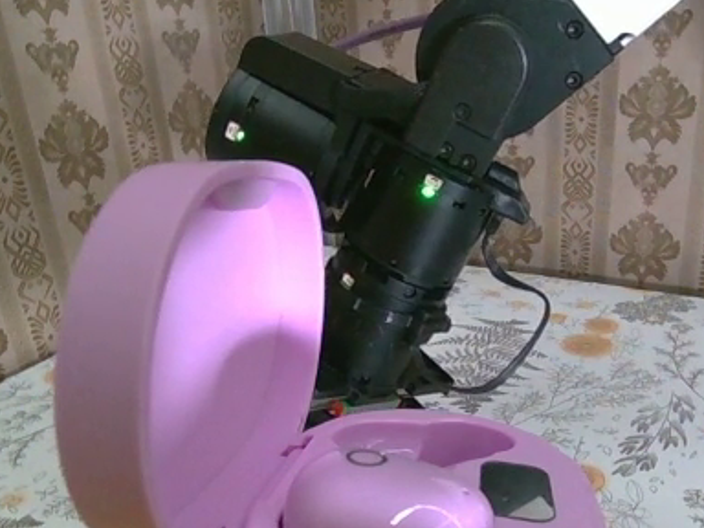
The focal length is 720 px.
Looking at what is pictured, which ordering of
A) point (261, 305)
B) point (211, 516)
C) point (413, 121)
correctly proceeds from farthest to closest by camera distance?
point (413, 121) > point (261, 305) > point (211, 516)

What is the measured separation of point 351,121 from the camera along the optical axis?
30.7cm

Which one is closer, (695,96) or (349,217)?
(349,217)

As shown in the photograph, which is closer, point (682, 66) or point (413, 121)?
point (413, 121)

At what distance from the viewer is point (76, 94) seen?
63.5cm

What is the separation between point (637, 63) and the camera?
0.65m

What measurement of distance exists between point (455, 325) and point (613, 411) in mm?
177

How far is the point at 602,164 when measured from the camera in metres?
0.69

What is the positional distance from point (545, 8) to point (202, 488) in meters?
0.23

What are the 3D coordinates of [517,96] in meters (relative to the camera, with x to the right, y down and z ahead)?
(0.061, -0.061, 0.263)

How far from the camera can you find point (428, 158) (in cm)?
28.7

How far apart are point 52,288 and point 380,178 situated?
1.380ft

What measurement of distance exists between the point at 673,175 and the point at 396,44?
1.037 ft

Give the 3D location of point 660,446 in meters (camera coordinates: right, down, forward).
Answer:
(0.190, 0.112, 0.417)

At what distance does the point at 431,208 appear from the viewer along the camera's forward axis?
29.8 centimetres

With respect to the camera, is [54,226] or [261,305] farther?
[54,226]

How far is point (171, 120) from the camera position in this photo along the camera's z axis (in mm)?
723

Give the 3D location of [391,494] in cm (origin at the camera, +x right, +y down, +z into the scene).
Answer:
(0.4, 2.1, 6.5)

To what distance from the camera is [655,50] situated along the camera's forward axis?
0.63m

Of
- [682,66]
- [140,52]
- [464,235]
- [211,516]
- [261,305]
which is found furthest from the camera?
[140,52]

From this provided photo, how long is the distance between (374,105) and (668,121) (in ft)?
1.48

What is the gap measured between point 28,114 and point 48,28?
0.07 m

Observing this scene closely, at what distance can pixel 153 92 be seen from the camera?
0.70m
